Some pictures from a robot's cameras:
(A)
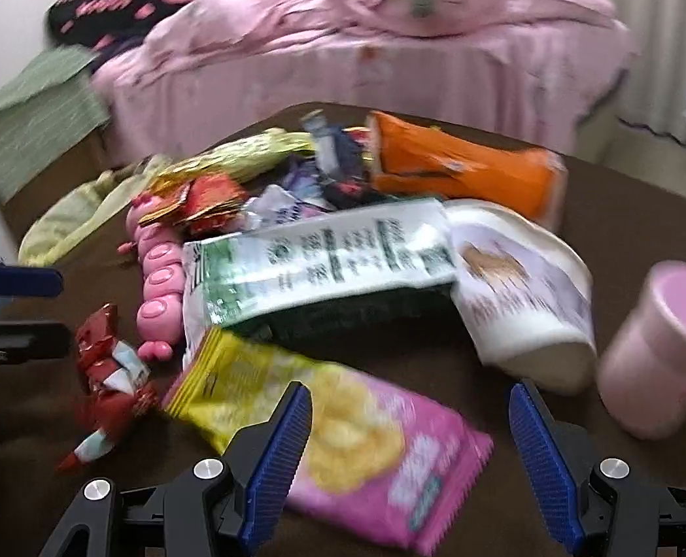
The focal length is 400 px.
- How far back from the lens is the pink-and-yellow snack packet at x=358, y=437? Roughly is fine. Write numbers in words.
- Fifteen centimetres.
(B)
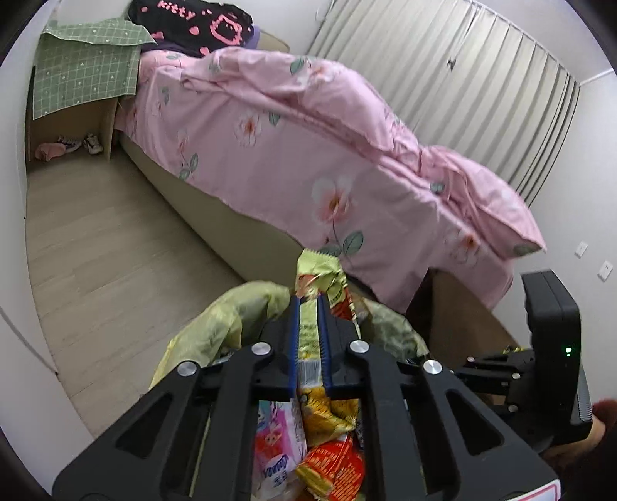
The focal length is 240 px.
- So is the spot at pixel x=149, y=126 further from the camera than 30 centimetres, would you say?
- Yep.
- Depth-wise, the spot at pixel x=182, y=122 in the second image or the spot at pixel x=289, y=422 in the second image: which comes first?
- The spot at pixel x=289, y=422 in the second image.
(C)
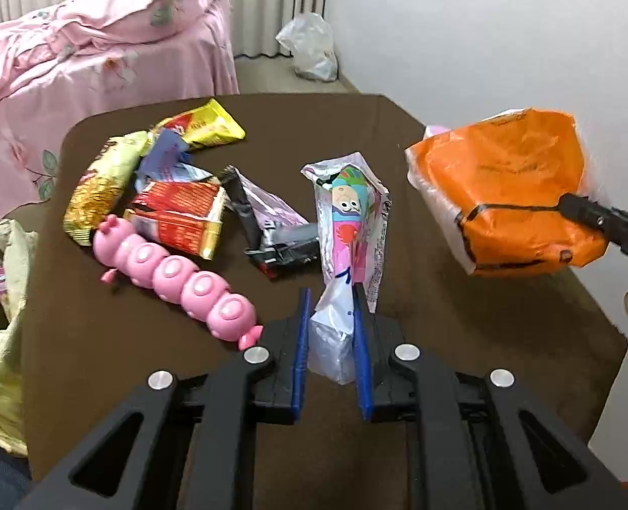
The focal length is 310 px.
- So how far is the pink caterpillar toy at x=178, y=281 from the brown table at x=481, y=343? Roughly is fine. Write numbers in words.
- Twenty-two centimetres.
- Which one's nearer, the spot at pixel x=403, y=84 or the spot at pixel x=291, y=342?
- The spot at pixel x=291, y=342.
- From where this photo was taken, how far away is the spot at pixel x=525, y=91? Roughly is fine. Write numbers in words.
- Fifty-eight centimetres.
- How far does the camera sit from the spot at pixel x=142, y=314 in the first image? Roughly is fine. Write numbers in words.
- Twenty centimetres.
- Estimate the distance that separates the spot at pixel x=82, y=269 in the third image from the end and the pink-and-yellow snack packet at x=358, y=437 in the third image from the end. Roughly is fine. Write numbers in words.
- Twenty-six centimetres.
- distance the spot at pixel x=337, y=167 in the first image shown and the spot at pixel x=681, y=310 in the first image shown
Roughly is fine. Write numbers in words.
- Twenty-two centimetres.
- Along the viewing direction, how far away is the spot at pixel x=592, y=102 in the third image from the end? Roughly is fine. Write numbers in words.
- Eighty-two centimetres.
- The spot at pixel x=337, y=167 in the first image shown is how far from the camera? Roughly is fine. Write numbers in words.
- Twenty-six centimetres.
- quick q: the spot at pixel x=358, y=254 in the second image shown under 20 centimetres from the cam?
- Nope.
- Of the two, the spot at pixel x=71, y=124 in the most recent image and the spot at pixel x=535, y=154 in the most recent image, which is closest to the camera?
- The spot at pixel x=535, y=154 in the most recent image.
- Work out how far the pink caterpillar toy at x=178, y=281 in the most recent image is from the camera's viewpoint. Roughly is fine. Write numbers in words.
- Nineteen centimetres.
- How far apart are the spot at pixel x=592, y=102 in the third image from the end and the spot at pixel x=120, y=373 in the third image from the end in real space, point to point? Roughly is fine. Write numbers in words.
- One hundred nine centimetres.
